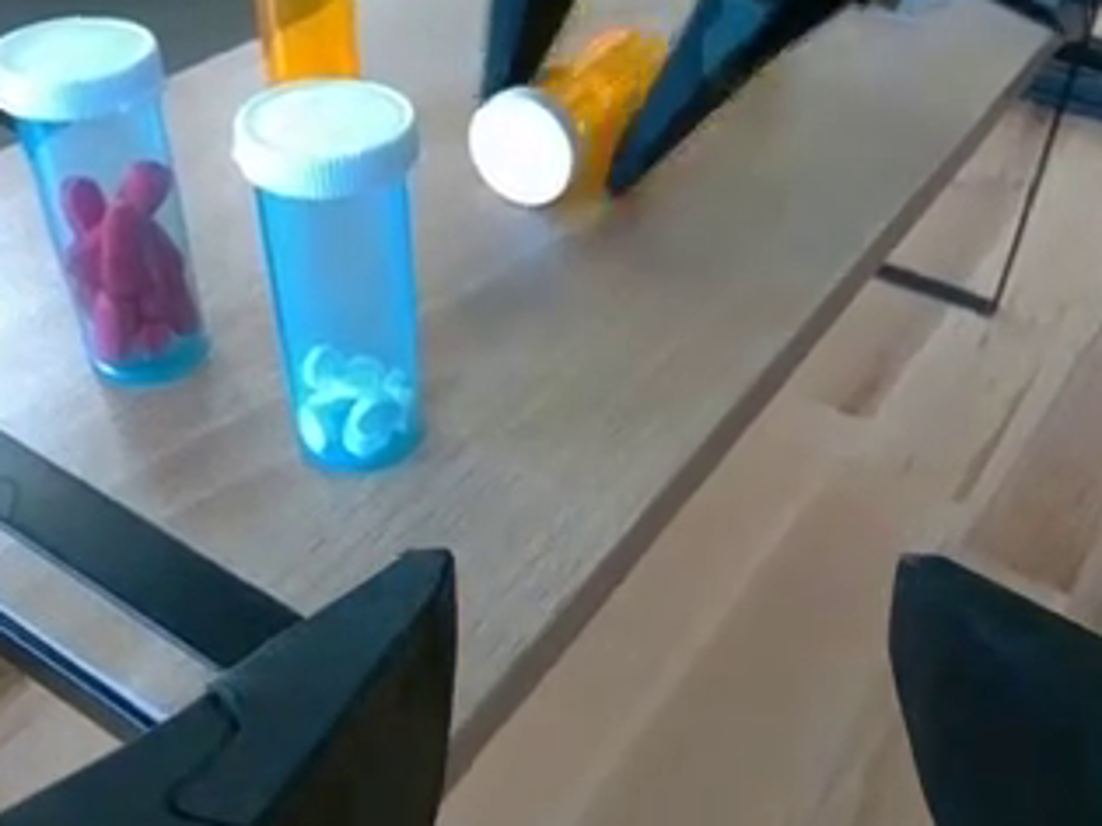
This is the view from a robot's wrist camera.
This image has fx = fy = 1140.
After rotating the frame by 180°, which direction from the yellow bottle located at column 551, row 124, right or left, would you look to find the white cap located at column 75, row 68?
right
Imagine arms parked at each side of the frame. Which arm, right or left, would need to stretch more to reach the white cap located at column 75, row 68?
right
